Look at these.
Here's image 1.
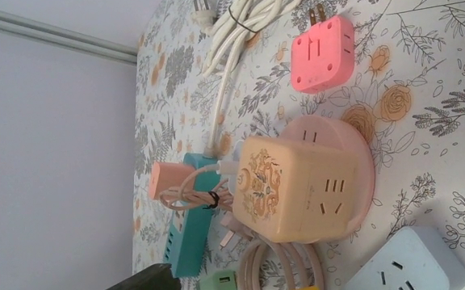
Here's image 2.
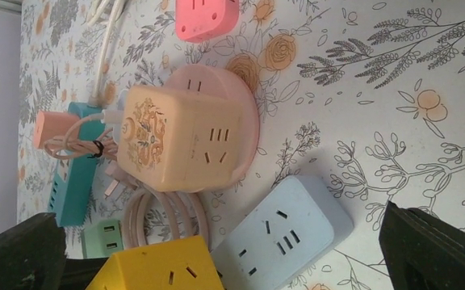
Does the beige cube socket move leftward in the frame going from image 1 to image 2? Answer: Yes
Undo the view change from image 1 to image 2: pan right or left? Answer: Left
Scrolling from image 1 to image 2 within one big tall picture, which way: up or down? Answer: Down
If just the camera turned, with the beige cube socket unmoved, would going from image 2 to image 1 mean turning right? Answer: No
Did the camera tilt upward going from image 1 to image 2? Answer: No
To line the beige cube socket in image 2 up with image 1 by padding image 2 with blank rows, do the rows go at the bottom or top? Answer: Top
